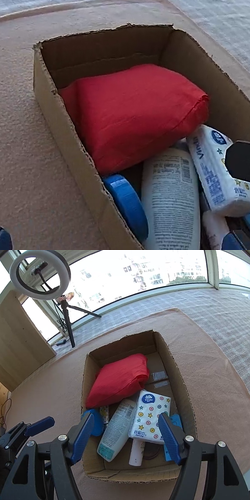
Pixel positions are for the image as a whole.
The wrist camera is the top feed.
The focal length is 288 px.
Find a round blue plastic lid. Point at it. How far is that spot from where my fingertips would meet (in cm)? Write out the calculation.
Where the fingertips would meet: pixel (116, 223), depth ≈ 13.1 cm
Round blue plastic lid: pixel (127, 202), depth ≈ 16.7 cm
Ahead = object depth - fingertip depth = 16.7 - 13.1 = 3.6 cm
Right of the fingertips ≈ 0.7 cm
Down from the fingertips ≈ -0.3 cm
Straight-line distance = √(ahead² + right² + down²) = √(3.6² + 0.7² + (-0.3)²) = 3.7 cm
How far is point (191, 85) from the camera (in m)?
0.24
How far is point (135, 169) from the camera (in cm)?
24.9
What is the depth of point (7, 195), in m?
0.22
